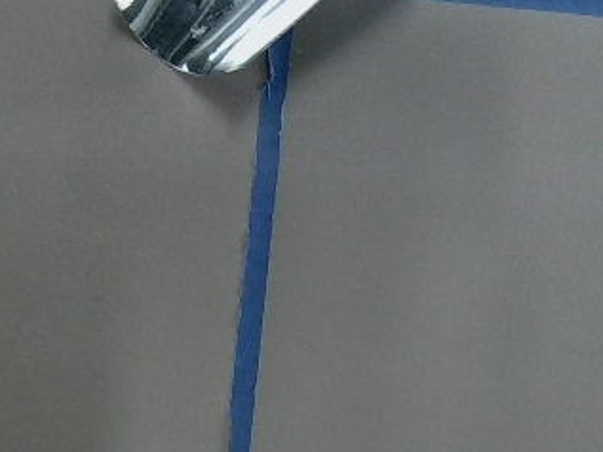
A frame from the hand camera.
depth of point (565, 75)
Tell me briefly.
Seen from the camera, point (565, 75) lies at a depth of 0.369 m.
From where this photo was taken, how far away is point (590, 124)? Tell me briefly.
The depth of point (590, 124) is 0.369 m.
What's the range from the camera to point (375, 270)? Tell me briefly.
Relative to the camera, point (375, 270) sits at a depth of 0.361 m.
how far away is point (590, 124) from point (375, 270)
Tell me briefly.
The 3D distance between point (375, 270) and point (590, 124) comes to 0.105 m.
